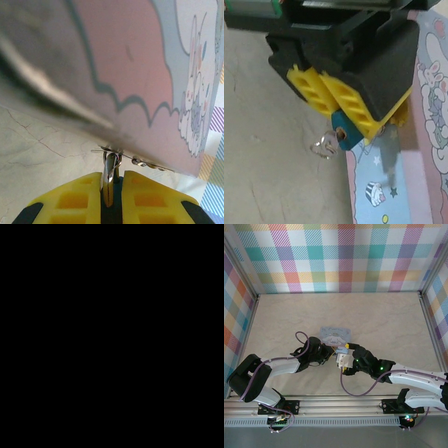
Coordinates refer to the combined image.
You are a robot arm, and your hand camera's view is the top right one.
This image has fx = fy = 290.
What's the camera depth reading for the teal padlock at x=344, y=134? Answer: 6.7in
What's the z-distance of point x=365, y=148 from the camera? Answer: 8.2in
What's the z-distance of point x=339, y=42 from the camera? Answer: 4.5in
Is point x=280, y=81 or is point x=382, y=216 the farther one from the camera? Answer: point x=280, y=81
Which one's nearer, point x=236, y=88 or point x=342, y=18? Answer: point x=342, y=18
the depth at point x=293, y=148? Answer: 8.7in
